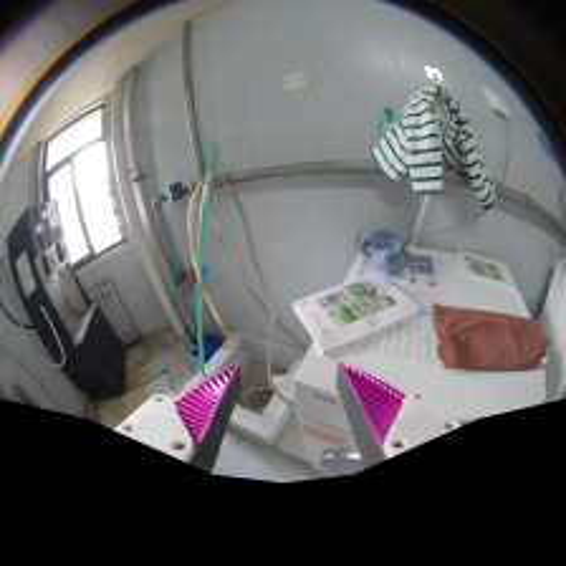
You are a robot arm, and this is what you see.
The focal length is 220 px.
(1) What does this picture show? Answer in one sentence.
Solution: A gripper with two magenta-lined fingers faces a tiled room with a striped garment hanging on the wall, pipes and hoses, a window on the left, and a white surface holding cloths and a box.
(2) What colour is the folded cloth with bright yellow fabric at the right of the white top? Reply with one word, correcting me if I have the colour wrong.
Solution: Brown
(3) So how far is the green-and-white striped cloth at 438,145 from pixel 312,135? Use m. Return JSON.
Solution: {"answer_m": 0.471}
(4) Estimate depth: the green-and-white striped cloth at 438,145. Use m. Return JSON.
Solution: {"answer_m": 0.330}
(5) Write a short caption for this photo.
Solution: Gripper in a tiled utility room
